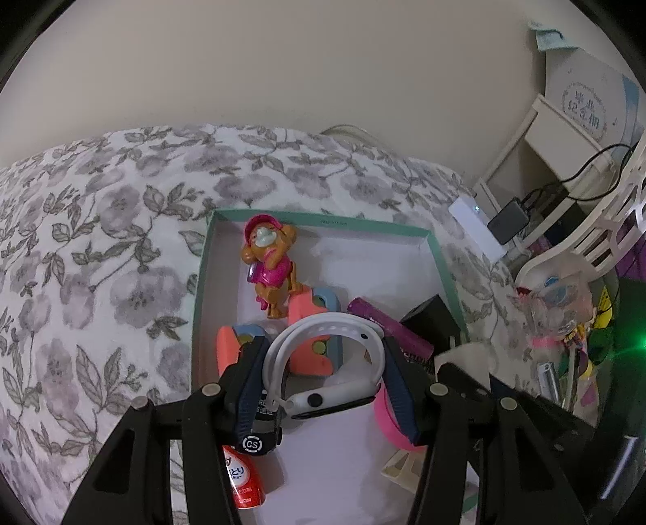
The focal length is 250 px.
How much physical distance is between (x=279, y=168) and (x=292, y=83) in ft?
0.574

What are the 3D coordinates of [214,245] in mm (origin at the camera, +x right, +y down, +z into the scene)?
(-95, -16, 207)

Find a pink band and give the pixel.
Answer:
(388, 422)

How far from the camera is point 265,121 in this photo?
15.05 inches

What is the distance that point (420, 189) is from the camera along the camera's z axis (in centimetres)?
37.2

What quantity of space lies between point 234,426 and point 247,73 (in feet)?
1.443

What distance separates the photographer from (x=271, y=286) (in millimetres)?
183

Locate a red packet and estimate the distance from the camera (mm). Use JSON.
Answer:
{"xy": [241, 479], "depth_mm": 106}

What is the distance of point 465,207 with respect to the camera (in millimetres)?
338

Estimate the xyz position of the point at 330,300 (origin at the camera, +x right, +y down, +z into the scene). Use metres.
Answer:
(0.006, 0.030, 0.196)

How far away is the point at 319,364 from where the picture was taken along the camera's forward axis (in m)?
0.164

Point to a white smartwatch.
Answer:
[335, 336]

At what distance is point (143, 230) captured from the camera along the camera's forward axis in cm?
20.8

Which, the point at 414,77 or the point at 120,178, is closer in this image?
the point at 120,178

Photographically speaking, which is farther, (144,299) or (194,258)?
(194,258)

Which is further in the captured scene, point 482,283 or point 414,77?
point 414,77

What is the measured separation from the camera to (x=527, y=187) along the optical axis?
1.676 ft

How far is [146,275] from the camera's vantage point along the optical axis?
18.6 centimetres

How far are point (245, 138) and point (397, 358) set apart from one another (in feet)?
1.165

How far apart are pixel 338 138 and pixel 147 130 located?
1.129ft
